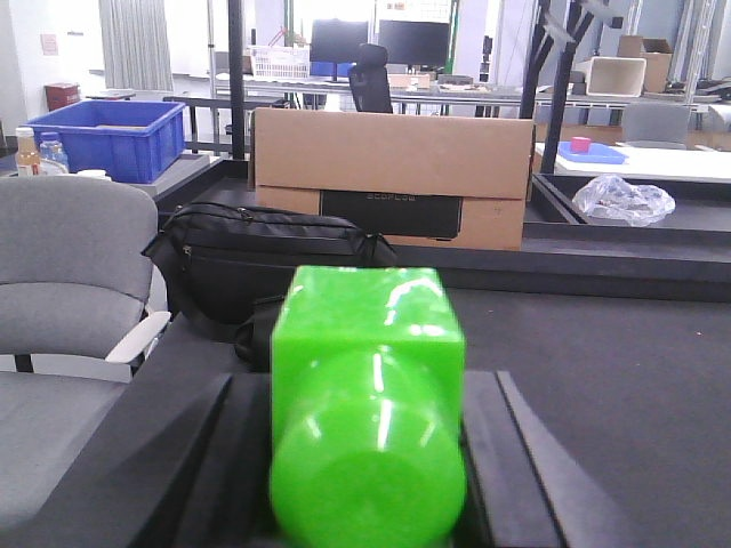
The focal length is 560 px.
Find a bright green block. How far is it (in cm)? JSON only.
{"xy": [369, 341], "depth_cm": 8.6}
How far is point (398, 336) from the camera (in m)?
0.087
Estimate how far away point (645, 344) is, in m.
0.821
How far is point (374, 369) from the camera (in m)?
0.082
